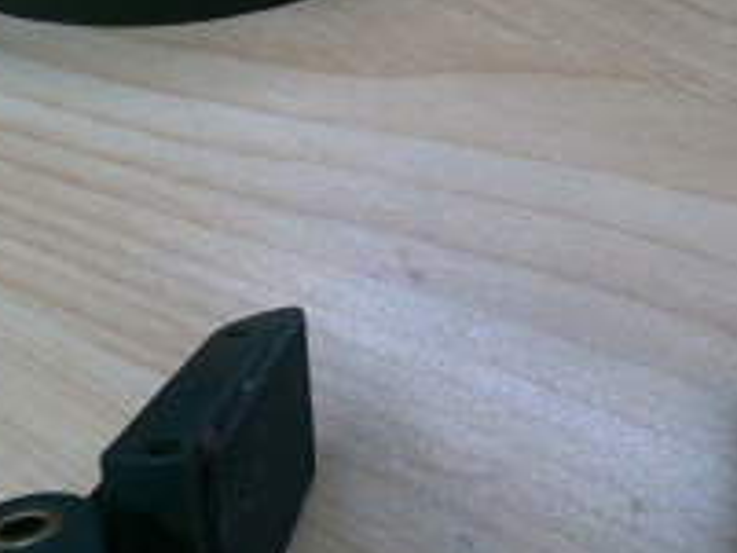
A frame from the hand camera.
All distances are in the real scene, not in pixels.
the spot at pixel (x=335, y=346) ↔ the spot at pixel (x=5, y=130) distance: 7.2 cm
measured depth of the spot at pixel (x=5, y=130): 14.5 cm
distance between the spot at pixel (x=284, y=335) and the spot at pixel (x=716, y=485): 5.8 cm
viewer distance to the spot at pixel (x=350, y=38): 14.8 cm
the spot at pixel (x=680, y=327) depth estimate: 10.8 cm
